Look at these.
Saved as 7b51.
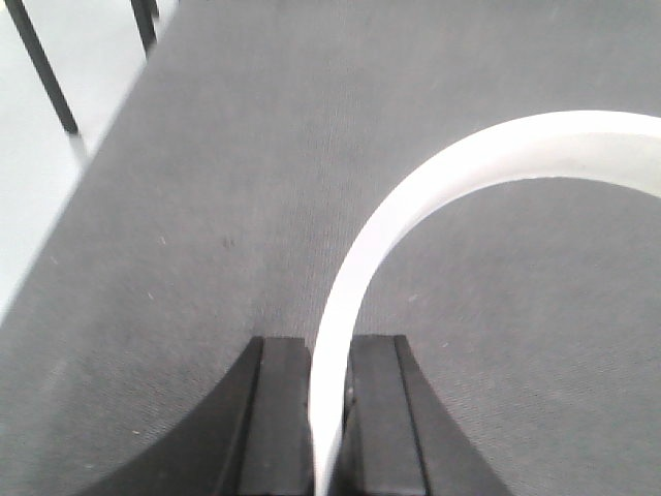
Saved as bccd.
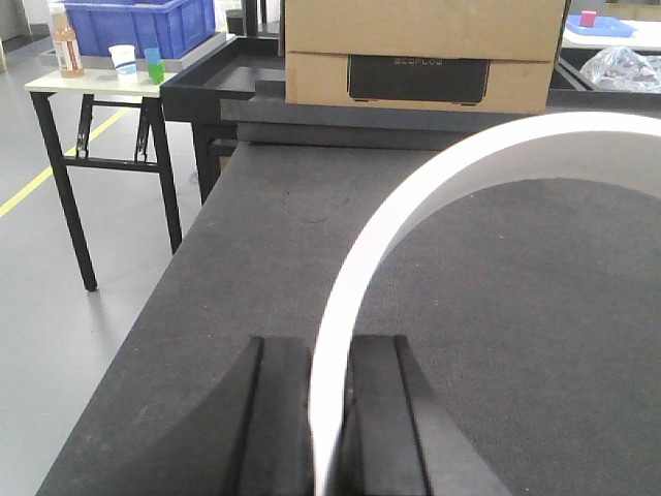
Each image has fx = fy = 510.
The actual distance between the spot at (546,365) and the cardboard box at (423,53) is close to 63 centimetres.
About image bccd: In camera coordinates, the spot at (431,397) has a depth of 8 centimetres.
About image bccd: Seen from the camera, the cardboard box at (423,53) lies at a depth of 95 centimetres.
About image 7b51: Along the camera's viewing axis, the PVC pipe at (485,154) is 12 centimetres out.
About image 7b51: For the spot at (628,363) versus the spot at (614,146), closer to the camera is the spot at (614,146).
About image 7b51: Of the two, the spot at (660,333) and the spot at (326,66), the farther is the spot at (326,66).
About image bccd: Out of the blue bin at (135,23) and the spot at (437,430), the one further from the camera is the blue bin at (135,23).
